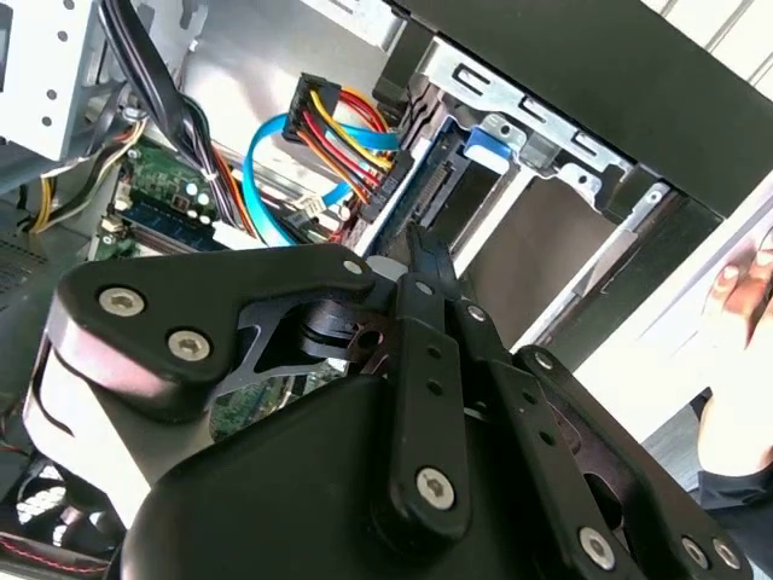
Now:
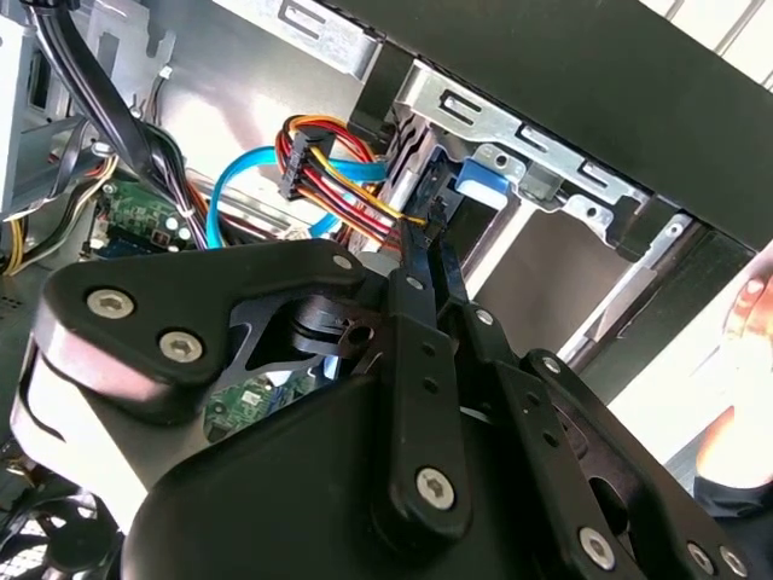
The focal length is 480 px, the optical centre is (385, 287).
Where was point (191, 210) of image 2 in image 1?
[215, 174]
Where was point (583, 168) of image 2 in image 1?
[576, 138]
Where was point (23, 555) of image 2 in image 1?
[42, 496]
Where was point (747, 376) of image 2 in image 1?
[724, 355]
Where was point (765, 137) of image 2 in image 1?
[733, 115]
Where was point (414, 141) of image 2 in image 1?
[426, 115]
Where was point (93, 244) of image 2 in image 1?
[117, 205]
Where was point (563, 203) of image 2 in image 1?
[557, 171]
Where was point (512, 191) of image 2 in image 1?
[514, 158]
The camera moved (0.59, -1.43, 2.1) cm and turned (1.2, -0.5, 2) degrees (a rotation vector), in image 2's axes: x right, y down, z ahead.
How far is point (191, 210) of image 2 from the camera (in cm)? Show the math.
In image 1: (215, 174)
Lens distortion: small
With the camera's turn undone = (215, 174) rotated by (-1.2, 0.5, -2) degrees = (217, 191)
Shift in x = 217 - 191 = 26 px
Pixels from centre = 217 - 385 = -168 px
Depth = (focal length * move right - pixels from centre * move ahead) / shift = (480 * 0.59 - (-168) * 2.1) / 26 = (283.2 - (-352.8)) / 26 = 636 / 26 = 24.5 cm
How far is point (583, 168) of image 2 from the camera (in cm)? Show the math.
In image 1: (576, 138)
Lens distortion: small
With the camera's turn undone = (576, 138) rotated by (-1.2, 0.5, -2) degrees = (574, 142)
Shift in y = 142 - 168 = -26 px
Pixels from centre = 142 - 287 = -145 px
Depth = (focal length * move down - pixels from centre * move ahead) / shift = (480 * (-1.43) - (-145) * 2.1) / (-26) = (-686.4 - (-304.5)) / (-26) = -381.9 / (-26) = 14.7 cm
